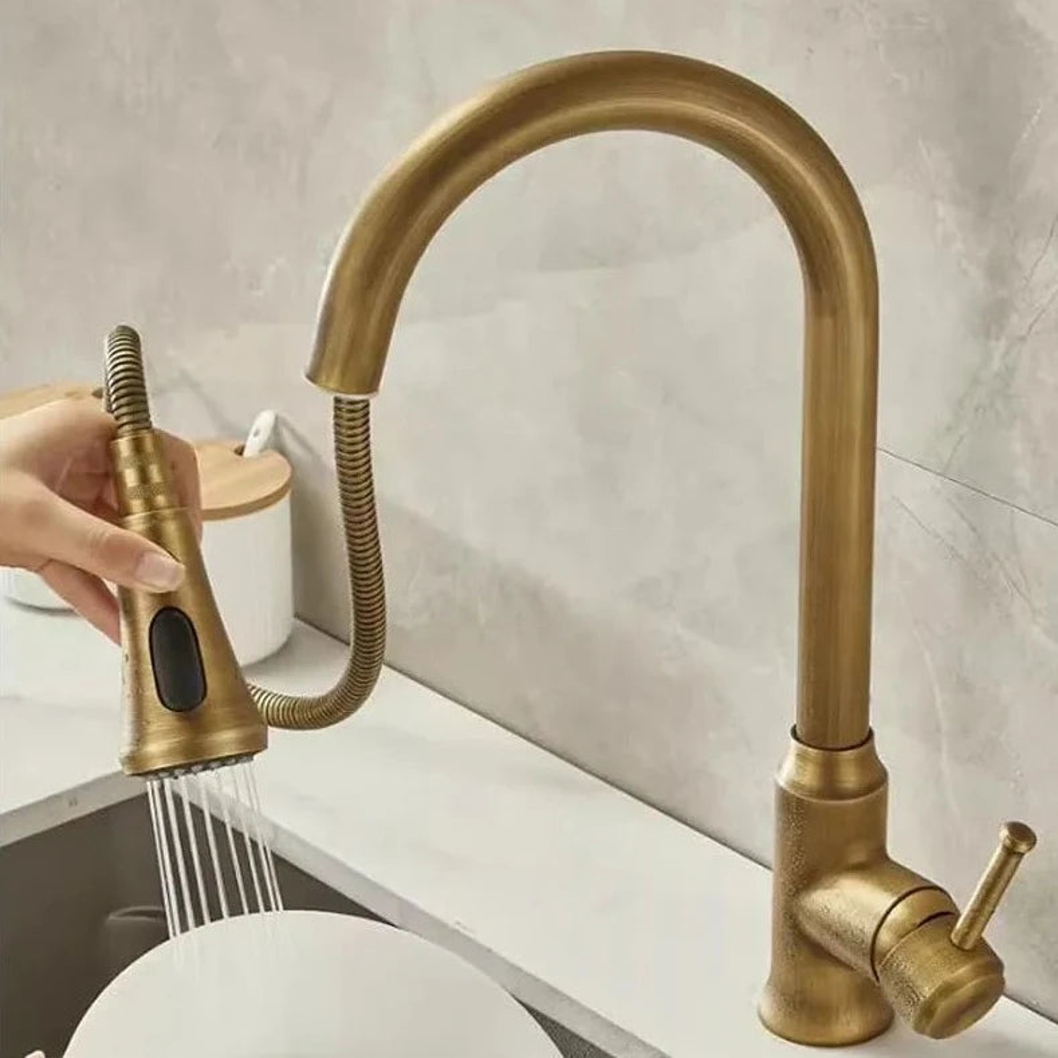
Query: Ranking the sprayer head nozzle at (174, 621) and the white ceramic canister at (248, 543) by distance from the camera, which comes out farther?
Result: I think the white ceramic canister.
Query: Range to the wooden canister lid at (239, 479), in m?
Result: The depth is 1.68m.
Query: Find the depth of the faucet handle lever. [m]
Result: Somewhere near 1.26m.
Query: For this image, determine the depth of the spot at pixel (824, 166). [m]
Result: 1.22m from the camera.
